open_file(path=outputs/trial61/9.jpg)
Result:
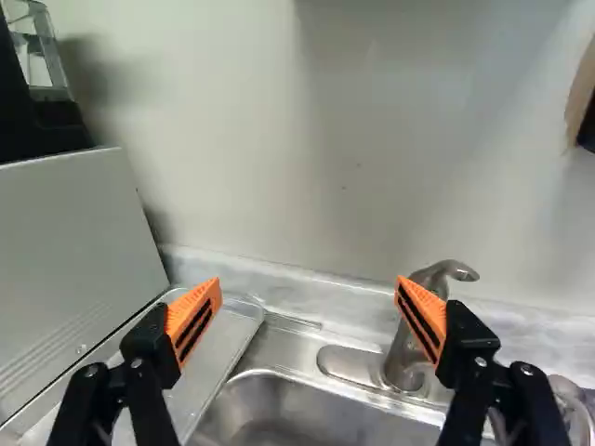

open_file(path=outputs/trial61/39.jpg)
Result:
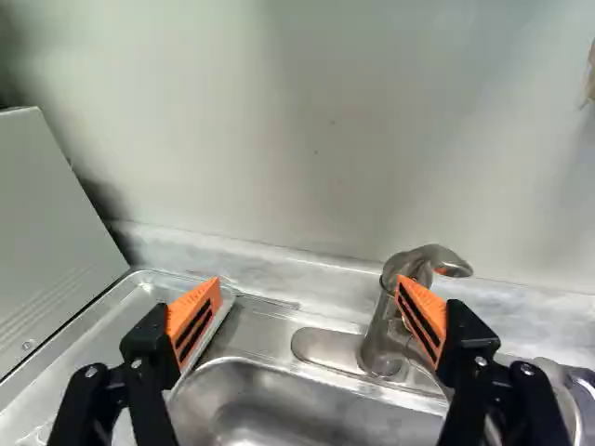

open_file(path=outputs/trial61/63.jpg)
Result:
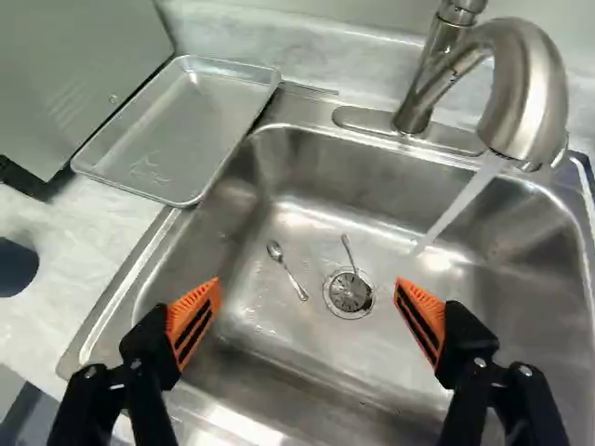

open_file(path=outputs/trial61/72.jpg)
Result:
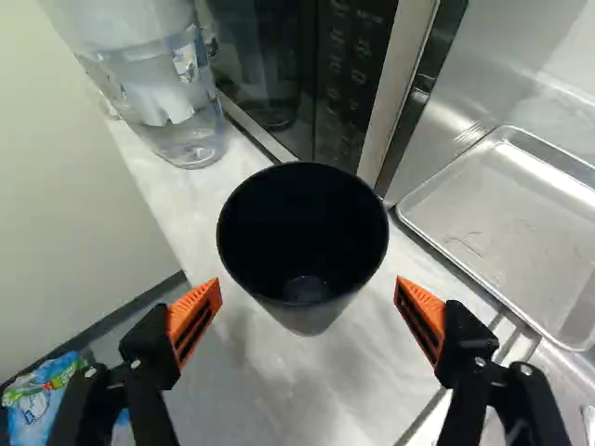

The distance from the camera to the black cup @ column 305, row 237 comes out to 7.9 inches.
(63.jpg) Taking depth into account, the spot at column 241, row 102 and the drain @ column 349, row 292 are 17.1 inches apart.
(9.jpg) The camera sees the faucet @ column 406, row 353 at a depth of 10.9 inches.
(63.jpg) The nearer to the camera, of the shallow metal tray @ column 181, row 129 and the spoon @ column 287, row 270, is the shallow metal tray.
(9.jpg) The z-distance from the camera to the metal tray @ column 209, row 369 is 13.7 inches.
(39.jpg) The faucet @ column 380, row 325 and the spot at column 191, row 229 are 14.4 inches apart.
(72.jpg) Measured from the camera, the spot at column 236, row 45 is 10.0 inches away.
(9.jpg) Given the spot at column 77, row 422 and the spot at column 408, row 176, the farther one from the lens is the spot at column 408, row 176.
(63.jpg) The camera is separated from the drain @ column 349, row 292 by 18.9 inches.
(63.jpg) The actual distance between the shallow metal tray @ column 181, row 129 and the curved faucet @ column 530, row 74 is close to 17.6 inches.
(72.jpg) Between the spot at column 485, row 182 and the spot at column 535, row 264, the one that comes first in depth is the spot at column 535, row 264.
